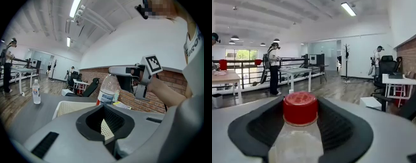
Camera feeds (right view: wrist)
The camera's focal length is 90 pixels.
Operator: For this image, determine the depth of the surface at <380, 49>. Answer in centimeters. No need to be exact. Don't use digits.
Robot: three hundred sixty-eight centimetres
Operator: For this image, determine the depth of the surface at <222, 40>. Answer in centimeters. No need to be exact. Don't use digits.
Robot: three hundred ninety-four centimetres
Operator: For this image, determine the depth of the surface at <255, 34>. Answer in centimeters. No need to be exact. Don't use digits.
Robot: four hundred seventy-nine centimetres
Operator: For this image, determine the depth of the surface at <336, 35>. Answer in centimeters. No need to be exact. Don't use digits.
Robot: four hundred seventy-eight centimetres
